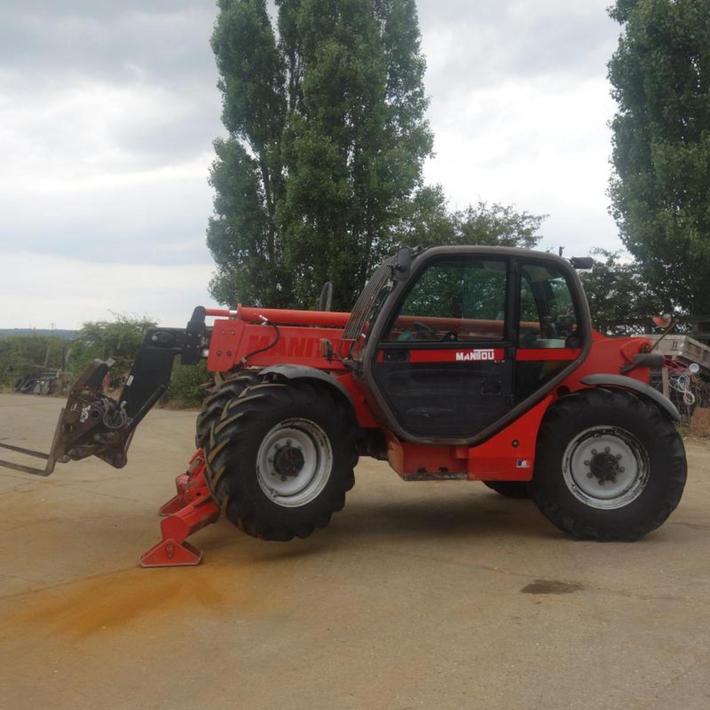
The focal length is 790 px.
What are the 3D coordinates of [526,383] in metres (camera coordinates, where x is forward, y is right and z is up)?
(5.96, 1.29, -0.21)

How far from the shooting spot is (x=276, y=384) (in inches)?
219

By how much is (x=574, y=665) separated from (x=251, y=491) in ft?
8.20

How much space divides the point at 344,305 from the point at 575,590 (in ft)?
45.2

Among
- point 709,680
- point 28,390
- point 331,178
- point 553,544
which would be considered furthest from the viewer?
point 28,390

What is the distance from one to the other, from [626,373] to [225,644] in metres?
3.97

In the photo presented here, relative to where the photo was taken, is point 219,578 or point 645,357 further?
point 645,357

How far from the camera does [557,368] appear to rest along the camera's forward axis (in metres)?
6.01

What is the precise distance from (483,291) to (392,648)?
9.88 feet

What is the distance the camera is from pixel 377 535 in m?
6.19

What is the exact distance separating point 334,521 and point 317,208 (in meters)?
12.0

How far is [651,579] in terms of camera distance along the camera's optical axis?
4.88m

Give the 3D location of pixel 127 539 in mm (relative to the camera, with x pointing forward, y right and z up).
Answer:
(6059, -1750, -1417)

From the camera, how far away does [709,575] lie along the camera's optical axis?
4953 mm

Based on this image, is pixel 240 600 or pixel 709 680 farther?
pixel 240 600

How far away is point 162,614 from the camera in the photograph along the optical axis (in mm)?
4352

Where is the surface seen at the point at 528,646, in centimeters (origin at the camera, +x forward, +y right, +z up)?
(379, 83, -140)

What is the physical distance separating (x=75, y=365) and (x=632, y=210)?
14.5m

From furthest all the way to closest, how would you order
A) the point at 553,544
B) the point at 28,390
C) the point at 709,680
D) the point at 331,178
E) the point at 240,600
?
the point at 28,390 → the point at 331,178 → the point at 553,544 → the point at 240,600 → the point at 709,680

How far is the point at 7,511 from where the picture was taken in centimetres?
699

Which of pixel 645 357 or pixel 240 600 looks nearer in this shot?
pixel 240 600

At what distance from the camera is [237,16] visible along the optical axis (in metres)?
19.2

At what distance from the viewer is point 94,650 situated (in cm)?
384
